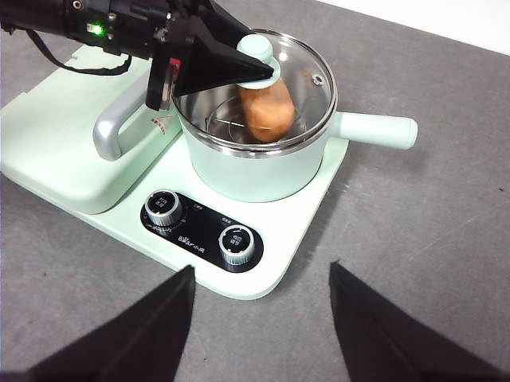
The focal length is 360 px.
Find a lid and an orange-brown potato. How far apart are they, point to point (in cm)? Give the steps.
Lid: pixel (215, 111), depth ≈ 39.5 cm
Orange-brown potato: pixel (269, 111), depth ≈ 34.6 cm
Difference in the image plane ≈ 5.9 cm
Depth difference = 39.5 - 34.6 = 4.9 cm
Distance = sqrt(difference in the image plane^2 + depth difference^2) = sqrt(5.9^2 + 4.9^2) = 7.7 cm
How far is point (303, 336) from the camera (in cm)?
36.2
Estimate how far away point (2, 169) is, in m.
0.386
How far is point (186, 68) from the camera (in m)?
0.289
